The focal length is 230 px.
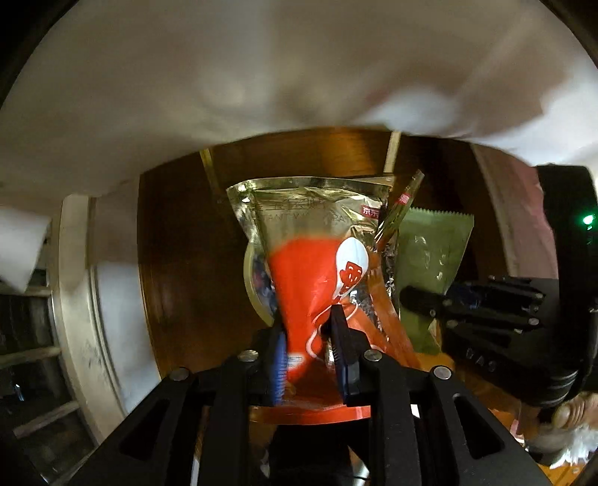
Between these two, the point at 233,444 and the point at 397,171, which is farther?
the point at 397,171

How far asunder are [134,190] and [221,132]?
63.1 centimetres

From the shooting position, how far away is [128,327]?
1.392ft

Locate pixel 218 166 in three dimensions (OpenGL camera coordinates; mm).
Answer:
(-273, 281, -637)

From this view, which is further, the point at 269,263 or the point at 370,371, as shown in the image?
the point at 269,263

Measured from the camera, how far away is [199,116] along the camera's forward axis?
98mm

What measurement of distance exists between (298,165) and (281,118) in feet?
1.879

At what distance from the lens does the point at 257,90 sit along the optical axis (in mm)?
91

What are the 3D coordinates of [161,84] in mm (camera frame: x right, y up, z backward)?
(-64, 76, -65)

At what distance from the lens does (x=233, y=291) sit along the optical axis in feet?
1.969

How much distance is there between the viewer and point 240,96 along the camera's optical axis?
93 mm

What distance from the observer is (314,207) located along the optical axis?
0.115 metres

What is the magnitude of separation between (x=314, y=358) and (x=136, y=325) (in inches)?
23.35

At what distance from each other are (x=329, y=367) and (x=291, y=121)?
138mm

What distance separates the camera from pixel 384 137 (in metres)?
0.705

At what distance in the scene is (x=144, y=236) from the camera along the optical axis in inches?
22.76

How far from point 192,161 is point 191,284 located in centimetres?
39.1

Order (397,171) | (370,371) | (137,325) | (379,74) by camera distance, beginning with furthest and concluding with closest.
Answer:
(397,171), (137,325), (379,74), (370,371)

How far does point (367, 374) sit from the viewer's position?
6.7cm

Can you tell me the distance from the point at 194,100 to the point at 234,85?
0.022m

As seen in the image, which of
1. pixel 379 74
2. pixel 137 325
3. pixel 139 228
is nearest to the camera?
pixel 379 74

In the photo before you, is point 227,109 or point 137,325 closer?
point 227,109

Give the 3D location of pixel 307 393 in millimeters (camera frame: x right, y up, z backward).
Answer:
(0, -58, -87)
